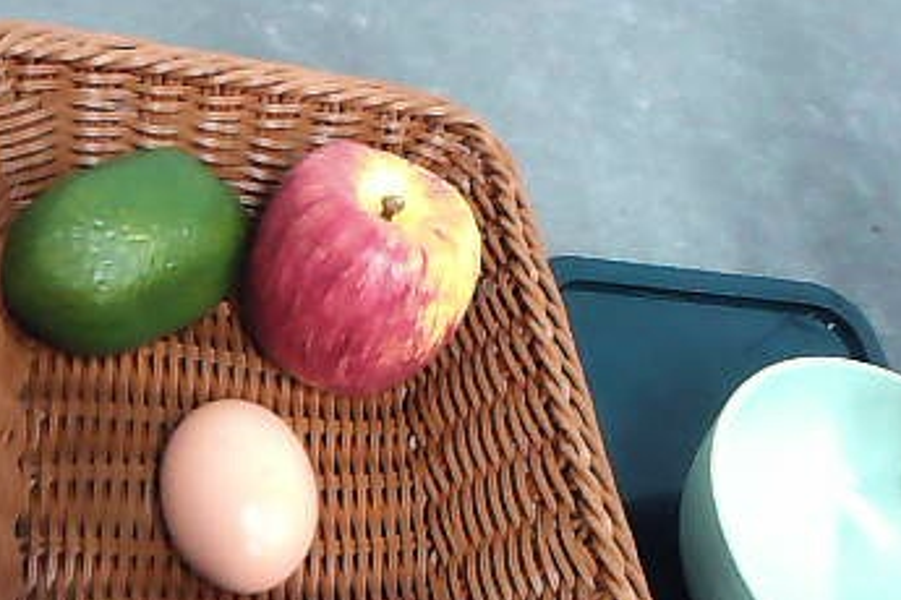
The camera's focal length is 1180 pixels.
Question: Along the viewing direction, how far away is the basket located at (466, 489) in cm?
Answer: approx. 37.4 cm

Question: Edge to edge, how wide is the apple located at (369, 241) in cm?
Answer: approx. 6.8 cm

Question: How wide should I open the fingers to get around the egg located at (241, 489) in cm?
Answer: approx. 4.3 cm

